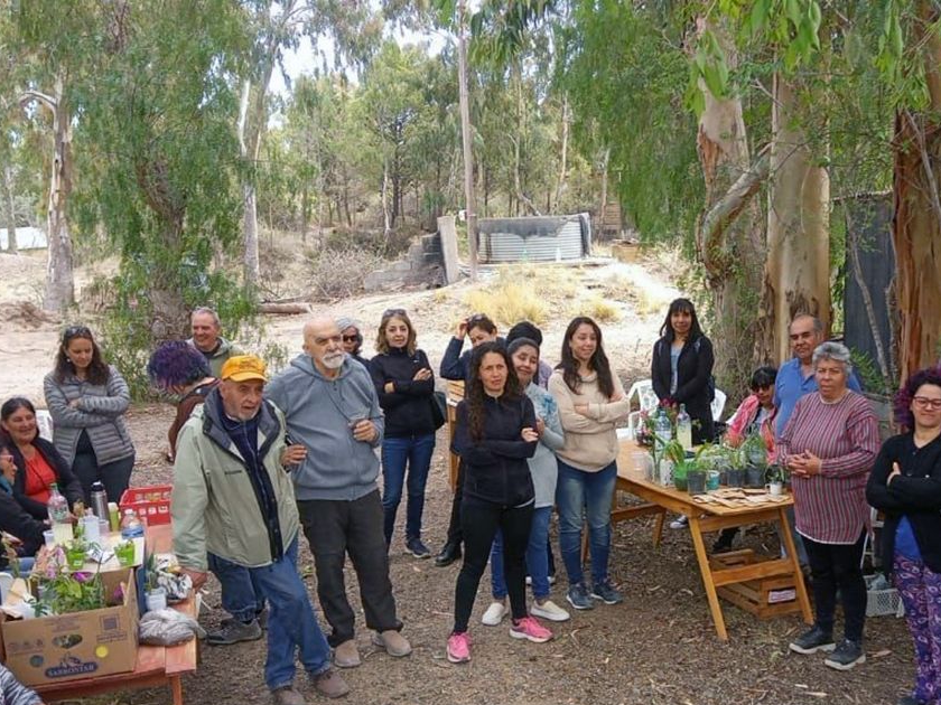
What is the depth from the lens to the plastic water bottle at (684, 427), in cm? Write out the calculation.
Edge pixels: (683, 409), (684, 450)
Real size parallel to the image plane ≈ 24.4 cm
Apparent size = √((684 − 683)² + (450 − 409)²) = 41 px
Focal length ≈ 1090 px
Depth = focal length × real size / apparent size = 1090 × 24.4 / 41 = 648.7 cm
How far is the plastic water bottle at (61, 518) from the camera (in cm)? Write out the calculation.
Edge pixels: (55, 485), (62, 545)
Real size parallel to the image plane ≈ 27.9 cm
Apparent size = √((62 − 55)² + (545 − 485)²) = 60 px
Depth = focal length × real size / apparent size = 1090 × 27.9 / 60 = 506.9 cm
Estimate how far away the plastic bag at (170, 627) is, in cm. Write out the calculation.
Edge pixels: (138, 638), (200, 626)
Real size parallel to the image plane ≈ 24.2 cm
Apparent size = √((200 − 138)² + (638 − 626)²) = 63 px
Depth = focal length × real size / apparent size = 1090 × 24.2 / 63 = 418.7 cm
